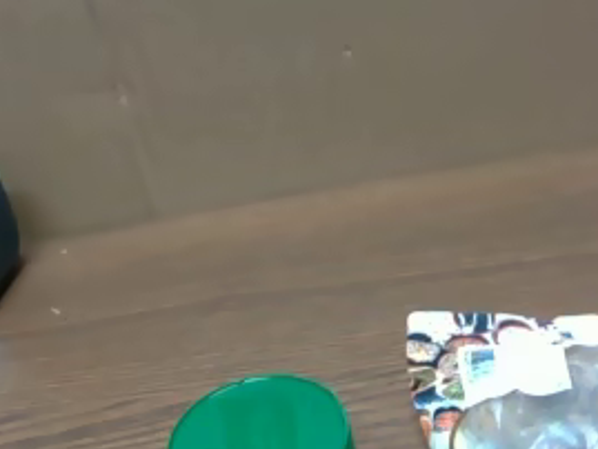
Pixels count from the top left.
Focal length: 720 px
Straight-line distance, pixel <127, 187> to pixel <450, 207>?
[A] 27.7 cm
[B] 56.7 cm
A

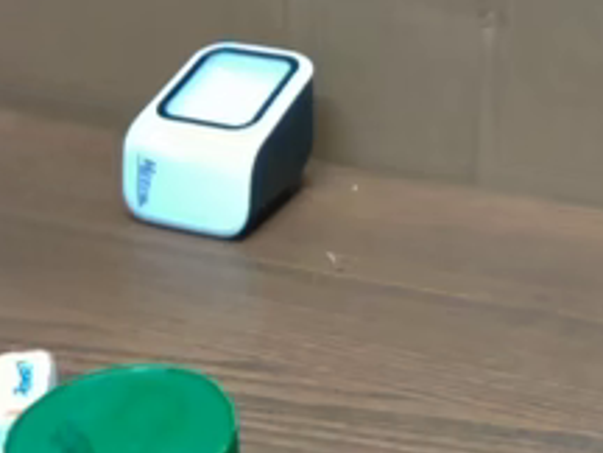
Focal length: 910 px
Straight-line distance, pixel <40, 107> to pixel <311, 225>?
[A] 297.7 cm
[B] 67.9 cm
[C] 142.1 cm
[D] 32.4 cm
D

